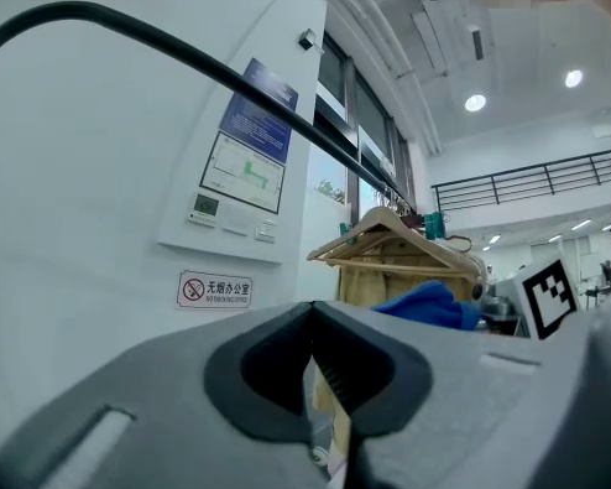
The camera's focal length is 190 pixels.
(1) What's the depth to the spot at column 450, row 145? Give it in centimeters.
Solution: About 396.5 cm from the camera.
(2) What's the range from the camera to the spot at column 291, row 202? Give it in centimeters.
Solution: Depth: 74.5 cm.
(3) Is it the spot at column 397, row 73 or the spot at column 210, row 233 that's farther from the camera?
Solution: The spot at column 397, row 73, I'd say.
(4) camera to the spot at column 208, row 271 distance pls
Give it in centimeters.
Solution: About 55.0 cm from the camera.
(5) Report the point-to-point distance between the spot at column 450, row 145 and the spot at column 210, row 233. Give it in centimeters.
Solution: approx 620.5 cm
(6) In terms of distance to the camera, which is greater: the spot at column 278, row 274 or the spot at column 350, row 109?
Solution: Probably the spot at column 350, row 109.
